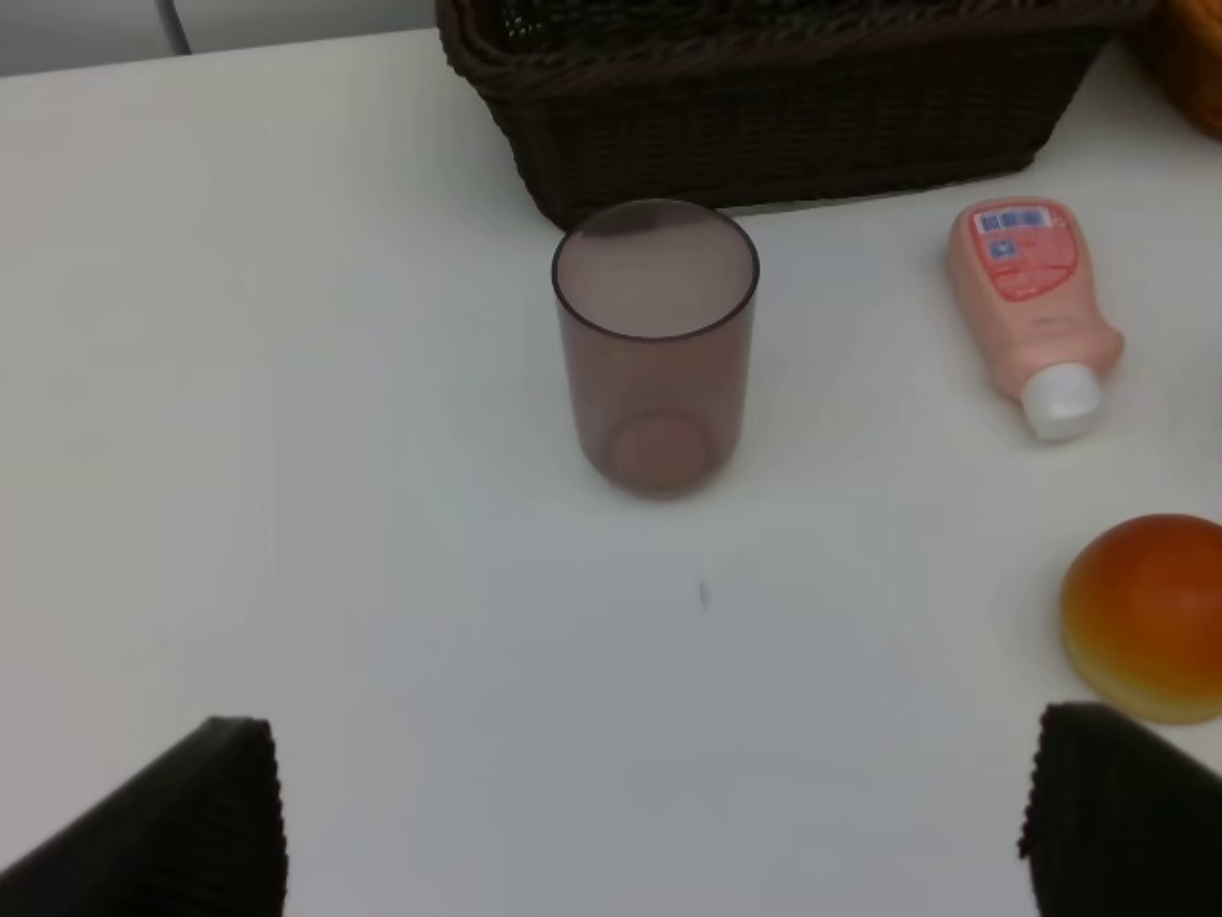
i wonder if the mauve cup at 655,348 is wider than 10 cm no
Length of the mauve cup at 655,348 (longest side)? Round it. 11 cm
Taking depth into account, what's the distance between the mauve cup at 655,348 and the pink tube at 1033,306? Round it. 17 cm
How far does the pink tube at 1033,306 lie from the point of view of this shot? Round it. 44 cm
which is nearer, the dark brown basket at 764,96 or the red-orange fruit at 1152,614 the red-orange fruit
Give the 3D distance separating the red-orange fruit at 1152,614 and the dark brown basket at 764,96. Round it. 25 cm
